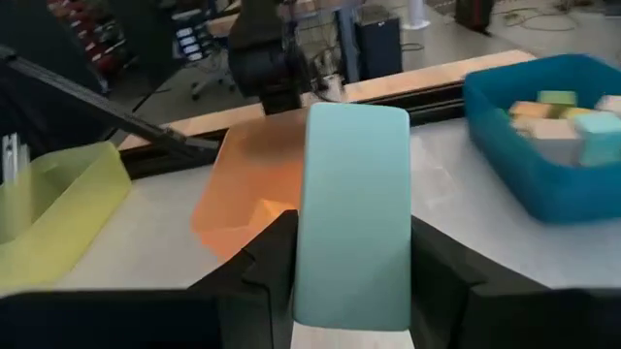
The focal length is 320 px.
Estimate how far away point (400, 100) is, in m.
0.457
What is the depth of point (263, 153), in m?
0.410
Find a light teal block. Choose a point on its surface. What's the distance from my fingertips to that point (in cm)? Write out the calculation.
Where the fingertips would meet: pixel (339, 227), depth ≈ 10.9 cm
Light teal block: pixel (352, 290), depth ≈ 8.1 cm
Ahead = object depth − fingertip depth = 8.1 − 10.9 = -2.8 cm
Right of the fingertips ≈ 0.1 cm
Down from the fingertips ≈ 1.1 cm
Total distance = √(ahead² + right² + down²) = √((-2.8)² + 0.1² + 1.1²) = 3.0 cm
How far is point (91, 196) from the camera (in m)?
0.382
